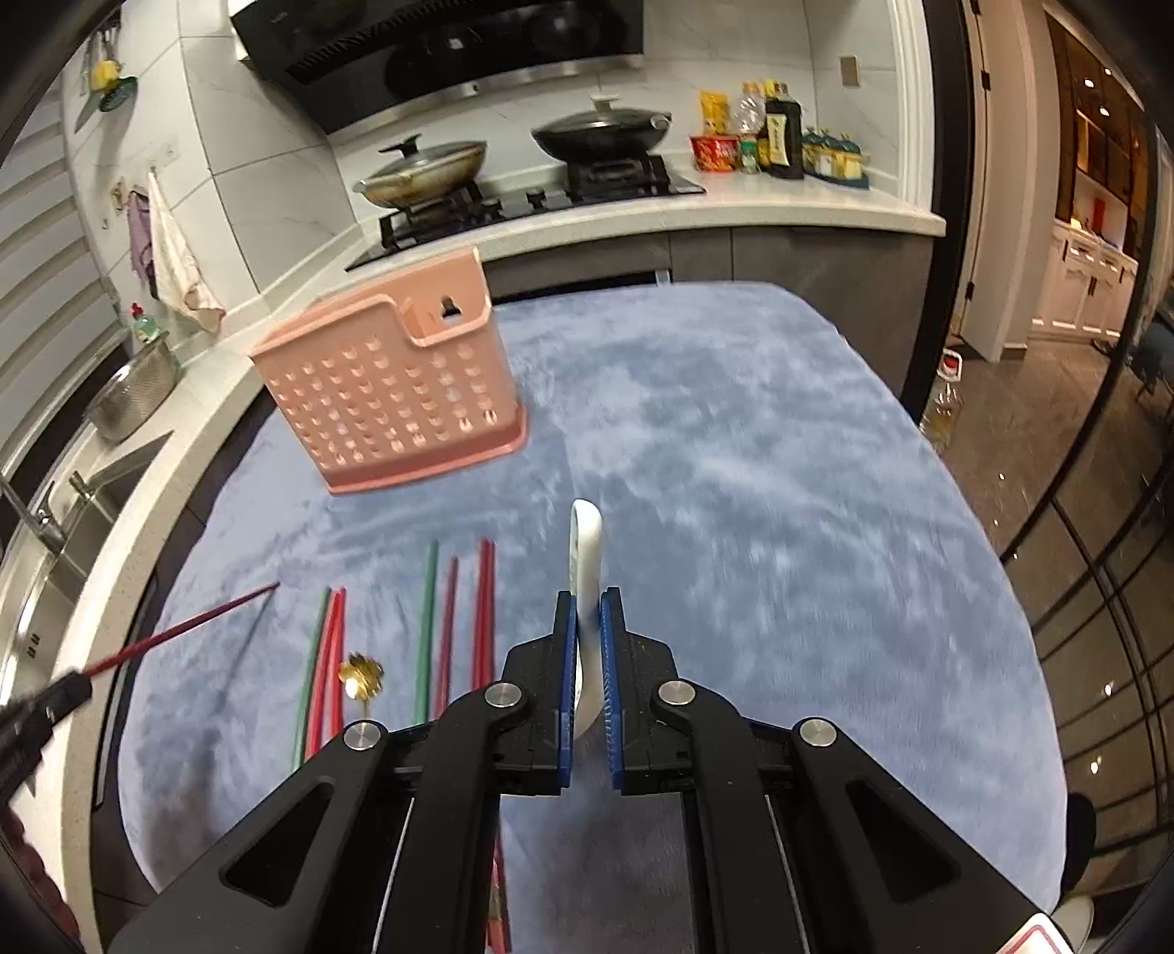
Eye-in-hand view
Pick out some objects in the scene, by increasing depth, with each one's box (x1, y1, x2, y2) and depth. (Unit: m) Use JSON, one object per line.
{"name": "green chopstick", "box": [415, 540, 439, 724], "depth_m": 0.214}
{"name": "gold spoon", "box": [338, 653, 384, 719], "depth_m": 0.223}
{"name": "pink plastic basket", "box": [250, 249, 526, 494], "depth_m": 0.286}
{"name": "black wok with lid", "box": [532, 95, 671, 164], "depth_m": 0.717}
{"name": "black wok with lid", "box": [352, 134, 487, 208], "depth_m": 0.740}
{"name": "black gas stove", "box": [346, 156, 705, 271], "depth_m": 0.881}
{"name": "clear plastic oil bottle", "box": [920, 349, 963, 454], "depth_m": 1.139}

